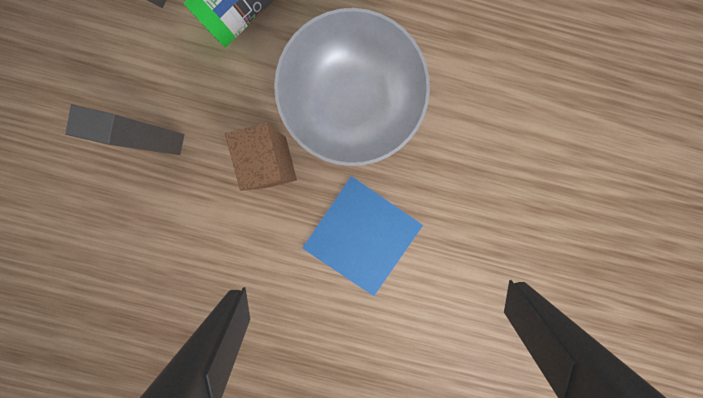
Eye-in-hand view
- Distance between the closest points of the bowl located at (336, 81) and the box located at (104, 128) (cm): 11
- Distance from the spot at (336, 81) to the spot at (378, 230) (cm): 17
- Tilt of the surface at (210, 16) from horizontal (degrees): 25
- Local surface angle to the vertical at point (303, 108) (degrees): 46
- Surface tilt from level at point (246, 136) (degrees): 0
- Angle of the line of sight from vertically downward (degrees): 3
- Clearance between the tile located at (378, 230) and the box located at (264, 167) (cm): 5
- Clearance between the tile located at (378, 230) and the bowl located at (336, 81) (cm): 3
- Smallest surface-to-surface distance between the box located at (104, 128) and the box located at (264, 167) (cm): 7
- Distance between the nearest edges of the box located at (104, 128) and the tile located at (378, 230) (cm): 16
